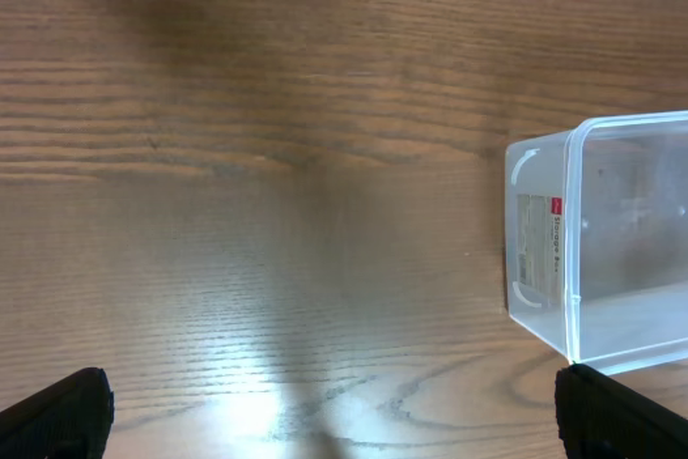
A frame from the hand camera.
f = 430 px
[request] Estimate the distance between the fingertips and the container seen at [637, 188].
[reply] Roughly 17 in.
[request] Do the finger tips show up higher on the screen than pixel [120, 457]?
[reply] Yes.
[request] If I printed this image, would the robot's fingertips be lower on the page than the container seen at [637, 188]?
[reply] Yes.
